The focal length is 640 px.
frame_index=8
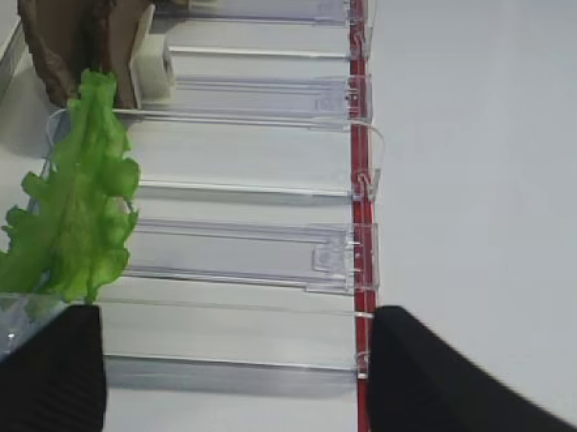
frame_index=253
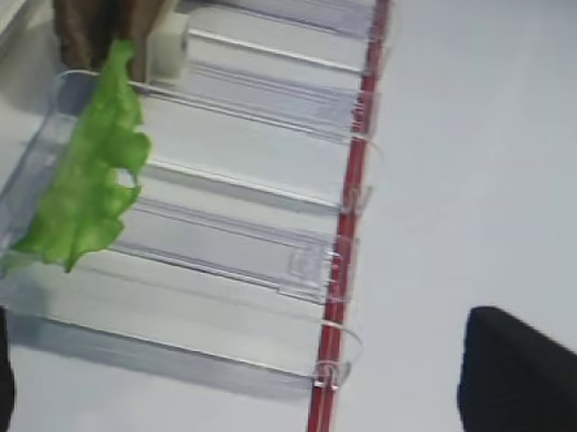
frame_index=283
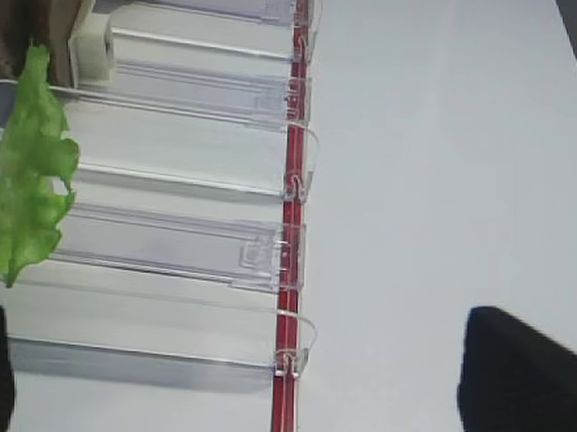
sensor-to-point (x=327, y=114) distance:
41 centimeters.
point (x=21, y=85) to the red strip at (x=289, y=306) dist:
16 centimeters.
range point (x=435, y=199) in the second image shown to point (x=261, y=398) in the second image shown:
16 centimeters.
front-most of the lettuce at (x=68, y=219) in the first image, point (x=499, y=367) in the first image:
The lettuce at (x=68, y=219) in the first image.
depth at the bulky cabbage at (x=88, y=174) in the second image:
26 centimeters.
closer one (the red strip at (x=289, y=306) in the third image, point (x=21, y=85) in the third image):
Point (x=21, y=85) in the third image.
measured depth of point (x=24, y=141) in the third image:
25 centimeters.
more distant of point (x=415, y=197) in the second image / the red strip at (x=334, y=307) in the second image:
Point (x=415, y=197) in the second image.
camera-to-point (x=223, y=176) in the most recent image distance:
36 centimeters.
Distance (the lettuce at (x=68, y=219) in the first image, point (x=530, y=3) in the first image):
37 centimeters.
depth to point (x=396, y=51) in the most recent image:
45 centimeters.
